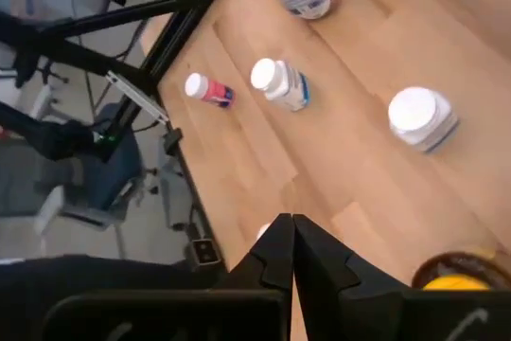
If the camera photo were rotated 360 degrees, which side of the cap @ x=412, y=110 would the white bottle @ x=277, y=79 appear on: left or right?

left

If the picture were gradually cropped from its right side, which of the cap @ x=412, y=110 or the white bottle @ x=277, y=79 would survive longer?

the white bottle

